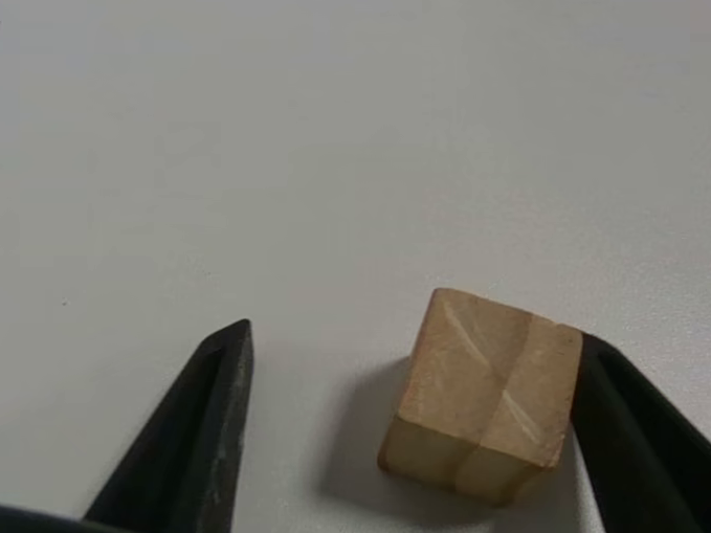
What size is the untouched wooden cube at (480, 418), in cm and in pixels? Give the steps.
Real size ≈ 3.4 cm
Opposite edges: (457, 492), (516, 308)
Size in pixels = √((516 - 457)² + (492 - 308)²) = 193 px
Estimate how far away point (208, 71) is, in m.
0.165
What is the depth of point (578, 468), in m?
0.128
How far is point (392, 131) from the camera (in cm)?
16.1
